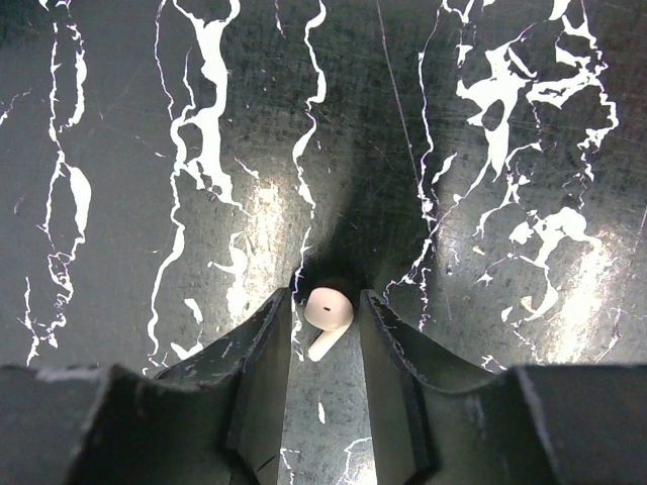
the spot at (562, 47) depth ... 12.3 cm.
front-most of the spot at (473, 454), the spot at (7, 277) ... The spot at (473, 454).
line length the spot at (284, 382) to the spot at (379, 32) ... 11.9 cm.
the spot at (151, 243) depth (from camera) ... 15.9 cm.
